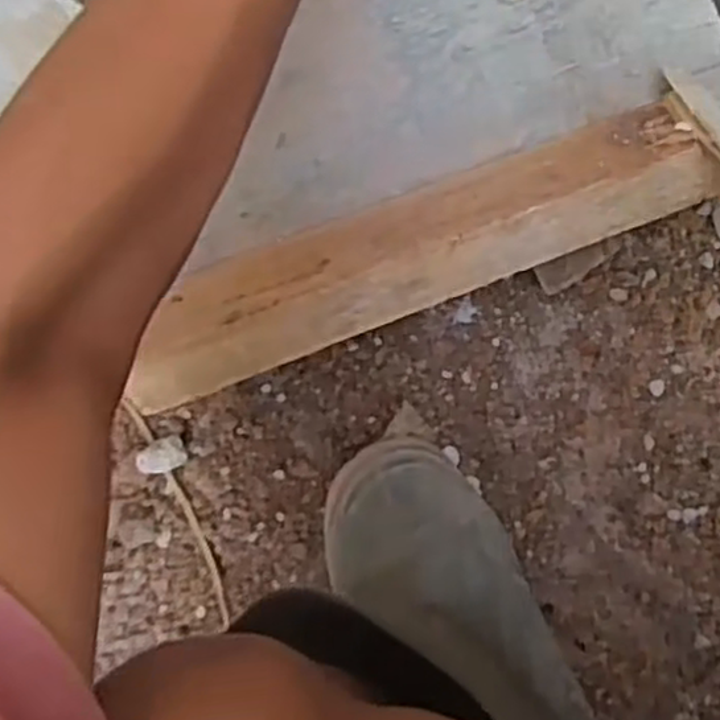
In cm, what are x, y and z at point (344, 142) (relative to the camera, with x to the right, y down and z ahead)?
(-0.7, -11.9, 46.9)

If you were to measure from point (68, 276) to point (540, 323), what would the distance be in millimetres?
363

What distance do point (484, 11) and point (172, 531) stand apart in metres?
0.38

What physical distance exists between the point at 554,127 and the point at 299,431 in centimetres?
25.1

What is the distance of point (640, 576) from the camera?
59.9cm

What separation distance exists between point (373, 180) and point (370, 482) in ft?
0.59

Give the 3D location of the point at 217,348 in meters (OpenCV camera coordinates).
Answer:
(-0.069, -0.011, 0.479)

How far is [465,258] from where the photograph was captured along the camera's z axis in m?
0.46

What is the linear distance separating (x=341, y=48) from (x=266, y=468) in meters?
0.28

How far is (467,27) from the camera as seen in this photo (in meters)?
0.43

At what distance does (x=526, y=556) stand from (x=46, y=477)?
42.9 centimetres

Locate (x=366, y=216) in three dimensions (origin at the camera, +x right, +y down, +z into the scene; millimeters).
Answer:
(5, -82, 487)

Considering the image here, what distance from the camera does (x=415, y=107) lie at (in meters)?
0.46

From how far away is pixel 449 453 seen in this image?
593mm

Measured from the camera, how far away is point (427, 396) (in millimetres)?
585

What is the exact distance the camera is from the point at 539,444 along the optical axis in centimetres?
58.6

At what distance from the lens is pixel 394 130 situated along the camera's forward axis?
0.47 metres

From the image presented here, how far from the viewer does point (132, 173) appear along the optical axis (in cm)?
27.0
